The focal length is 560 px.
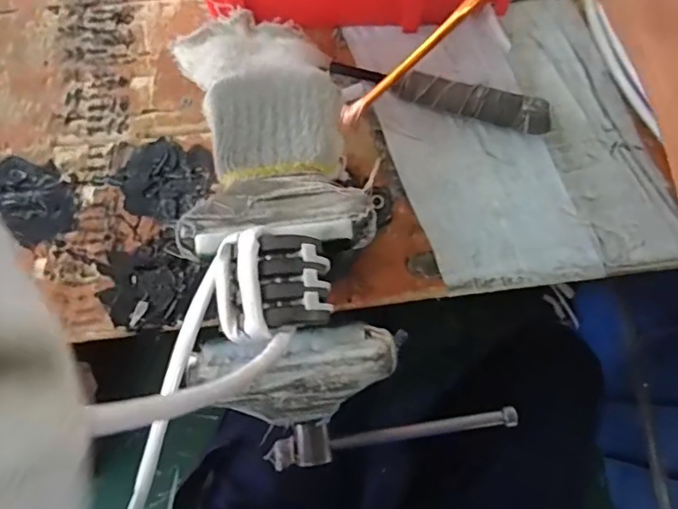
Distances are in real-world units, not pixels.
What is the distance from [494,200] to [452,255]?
5.7cm

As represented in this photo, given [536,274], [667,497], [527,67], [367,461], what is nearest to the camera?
[536,274]

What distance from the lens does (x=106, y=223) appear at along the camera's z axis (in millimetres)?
447

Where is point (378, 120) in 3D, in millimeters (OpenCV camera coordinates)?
(35, -109, 456)

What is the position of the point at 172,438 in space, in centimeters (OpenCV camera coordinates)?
(-19.0, 21.4, 66.3)

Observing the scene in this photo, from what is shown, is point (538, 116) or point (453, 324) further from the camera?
point (453, 324)

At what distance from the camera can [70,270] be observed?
0.442m

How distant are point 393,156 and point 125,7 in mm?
266

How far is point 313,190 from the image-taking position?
314 millimetres

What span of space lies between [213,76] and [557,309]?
109.7cm

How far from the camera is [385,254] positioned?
1.416 ft

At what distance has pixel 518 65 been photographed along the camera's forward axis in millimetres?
469

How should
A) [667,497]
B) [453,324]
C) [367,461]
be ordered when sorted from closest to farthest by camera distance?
[367,461] → [667,497] → [453,324]

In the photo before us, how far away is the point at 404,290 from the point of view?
0.427m

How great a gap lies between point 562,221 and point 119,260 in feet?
1.135

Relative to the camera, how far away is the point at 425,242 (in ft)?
1.425

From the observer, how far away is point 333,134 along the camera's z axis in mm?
346

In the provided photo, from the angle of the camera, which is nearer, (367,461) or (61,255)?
(61,255)

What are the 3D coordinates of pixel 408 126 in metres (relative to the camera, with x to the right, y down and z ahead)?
(0.058, -0.105, 0.454)

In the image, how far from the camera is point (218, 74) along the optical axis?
0.353 meters

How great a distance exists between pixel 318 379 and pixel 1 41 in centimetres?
41.3

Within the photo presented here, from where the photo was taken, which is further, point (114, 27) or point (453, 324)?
point (453, 324)

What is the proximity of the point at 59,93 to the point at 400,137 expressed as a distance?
11.08 inches
